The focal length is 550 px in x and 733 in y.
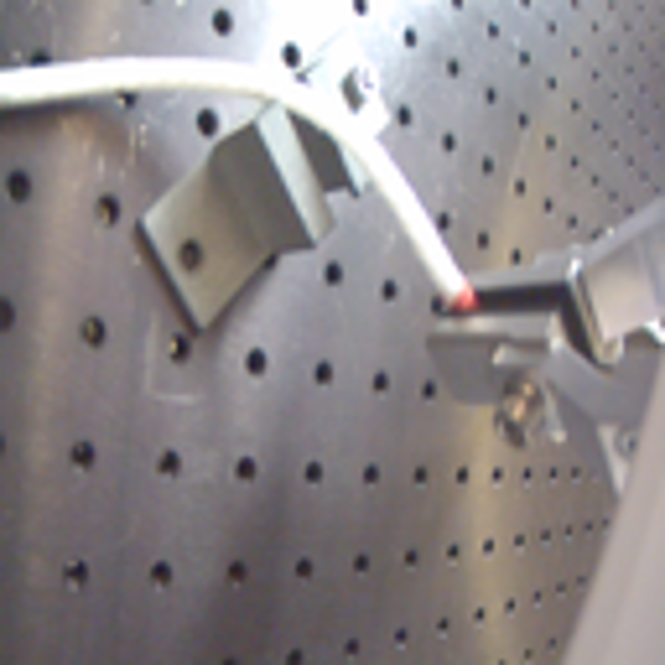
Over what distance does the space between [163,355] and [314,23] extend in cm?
9.5

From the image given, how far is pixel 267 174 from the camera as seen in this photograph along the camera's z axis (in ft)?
0.45

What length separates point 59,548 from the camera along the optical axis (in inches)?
5.07

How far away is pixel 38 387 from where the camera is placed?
125mm

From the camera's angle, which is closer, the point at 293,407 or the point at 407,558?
the point at 293,407

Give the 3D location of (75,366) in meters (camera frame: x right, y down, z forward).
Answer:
(-0.068, 0.006, 0.131)

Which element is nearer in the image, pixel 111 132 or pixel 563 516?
pixel 111 132

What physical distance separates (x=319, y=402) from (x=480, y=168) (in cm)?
10.6

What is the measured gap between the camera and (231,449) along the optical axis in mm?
159

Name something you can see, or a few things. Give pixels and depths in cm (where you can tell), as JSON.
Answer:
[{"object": "cable", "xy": [392, 184]}, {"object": "grey angled bracket", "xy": [236, 210], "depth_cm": 15.3}]

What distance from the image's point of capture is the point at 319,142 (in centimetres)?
14.8

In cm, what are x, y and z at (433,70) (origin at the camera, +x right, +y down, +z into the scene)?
(3.8, -7.9, 20.4)

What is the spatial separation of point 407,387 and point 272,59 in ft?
0.33

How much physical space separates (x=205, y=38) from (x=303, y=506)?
0.11 metres

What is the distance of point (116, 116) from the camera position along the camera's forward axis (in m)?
0.13

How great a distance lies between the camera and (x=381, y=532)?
0.644 ft

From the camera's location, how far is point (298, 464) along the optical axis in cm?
17.4

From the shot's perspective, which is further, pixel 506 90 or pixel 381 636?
pixel 506 90
